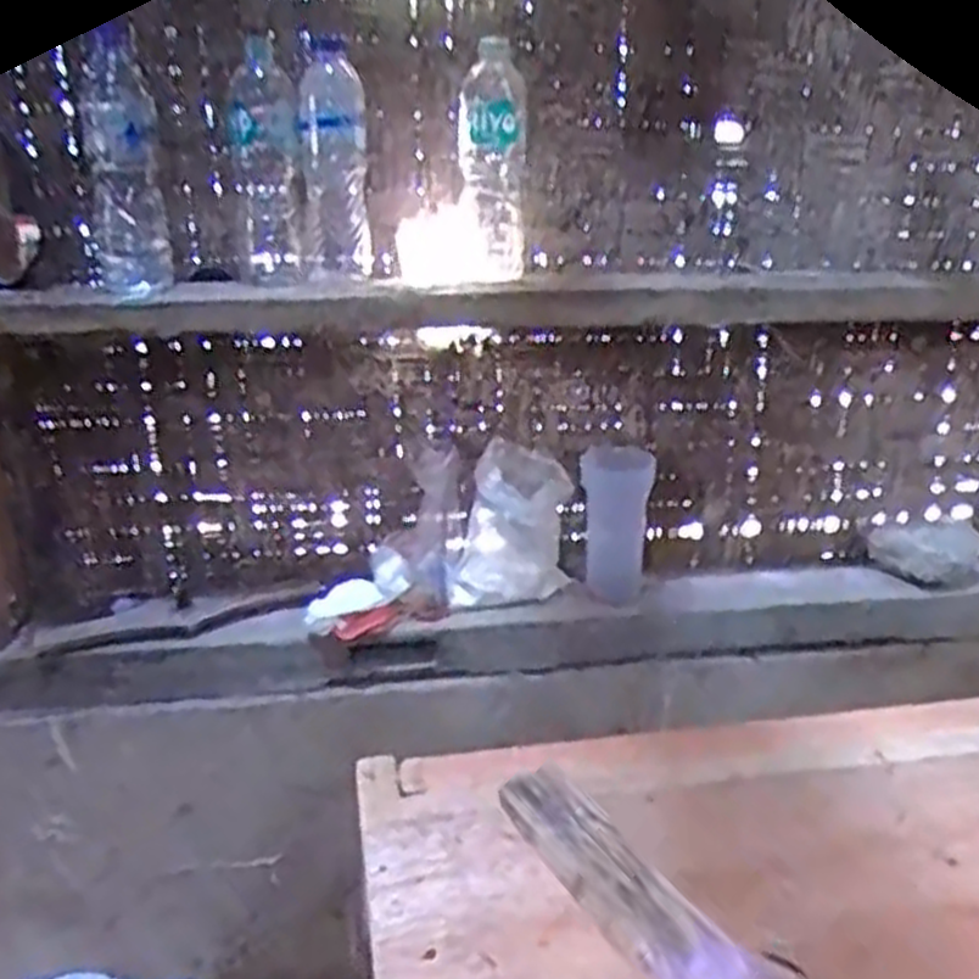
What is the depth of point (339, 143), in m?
0.942
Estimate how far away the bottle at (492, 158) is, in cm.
100.1
